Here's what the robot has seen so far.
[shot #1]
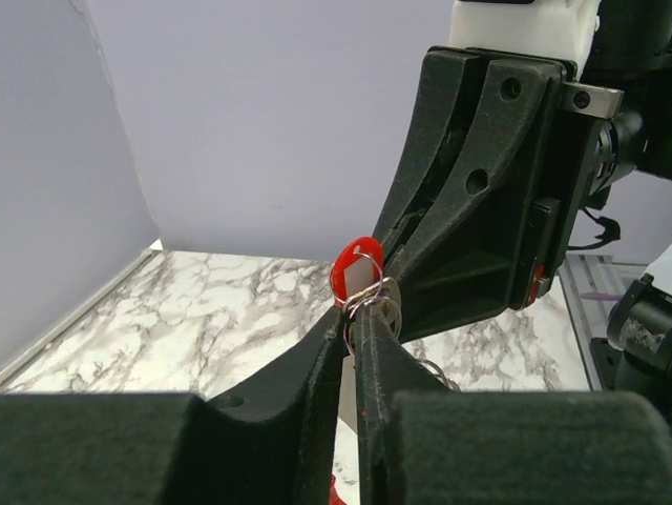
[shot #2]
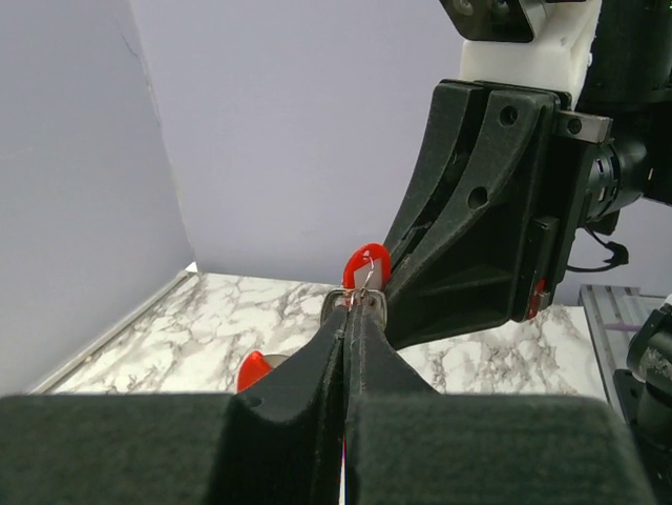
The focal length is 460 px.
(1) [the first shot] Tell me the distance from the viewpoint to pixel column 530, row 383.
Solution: Looks like 51.6 centimeters.
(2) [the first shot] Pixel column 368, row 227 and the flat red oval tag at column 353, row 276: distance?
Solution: I get 65.3 centimeters.
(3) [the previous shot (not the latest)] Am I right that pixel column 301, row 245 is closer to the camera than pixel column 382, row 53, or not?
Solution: No.
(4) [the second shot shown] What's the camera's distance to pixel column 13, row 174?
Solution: It's 61.1 centimeters away.
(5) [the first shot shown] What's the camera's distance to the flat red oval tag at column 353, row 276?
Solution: 15.9 centimeters, roughly.
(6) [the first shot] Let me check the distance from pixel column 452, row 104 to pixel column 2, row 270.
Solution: Around 67.0 centimeters.
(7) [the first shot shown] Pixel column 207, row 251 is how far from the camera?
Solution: Depth: 92.5 centimeters.
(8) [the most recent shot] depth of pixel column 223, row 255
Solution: About 94.9 centimeters.
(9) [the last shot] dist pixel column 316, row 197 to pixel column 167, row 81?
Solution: Roughly 32.5 centimeters.
